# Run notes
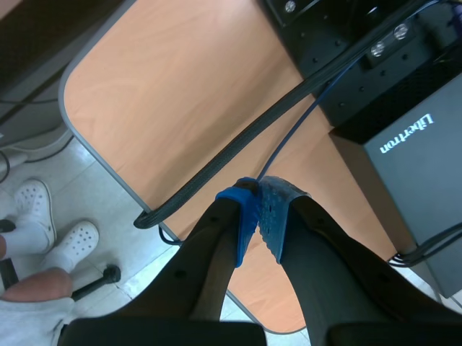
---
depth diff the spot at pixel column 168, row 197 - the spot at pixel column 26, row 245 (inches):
-23.2
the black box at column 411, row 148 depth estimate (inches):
11.1
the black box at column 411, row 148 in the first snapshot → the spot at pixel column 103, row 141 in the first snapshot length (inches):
12.7
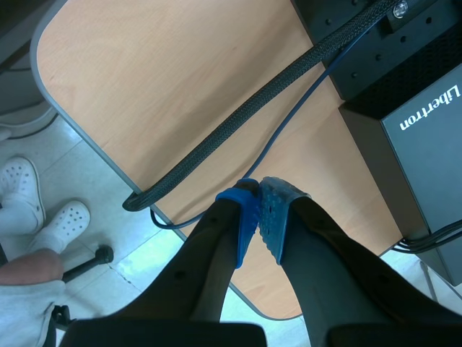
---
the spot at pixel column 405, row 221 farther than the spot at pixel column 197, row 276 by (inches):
11.0
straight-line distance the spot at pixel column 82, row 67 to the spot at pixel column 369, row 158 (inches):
12.2
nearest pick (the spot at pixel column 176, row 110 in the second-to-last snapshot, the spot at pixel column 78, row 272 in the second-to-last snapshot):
spot at pixel column 176, row 110 in the second-to-last snapshot
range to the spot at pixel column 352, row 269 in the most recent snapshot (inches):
2.7
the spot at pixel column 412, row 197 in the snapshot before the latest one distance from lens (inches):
11.9
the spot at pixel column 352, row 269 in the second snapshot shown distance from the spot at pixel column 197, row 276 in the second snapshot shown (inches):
1.5
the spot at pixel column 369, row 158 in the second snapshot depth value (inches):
12.7
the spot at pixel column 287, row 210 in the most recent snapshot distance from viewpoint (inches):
4.0
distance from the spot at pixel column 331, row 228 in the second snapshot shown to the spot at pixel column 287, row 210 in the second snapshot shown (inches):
0.7
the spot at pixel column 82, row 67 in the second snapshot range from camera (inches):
10.1
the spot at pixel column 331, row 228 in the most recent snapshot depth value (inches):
3.4
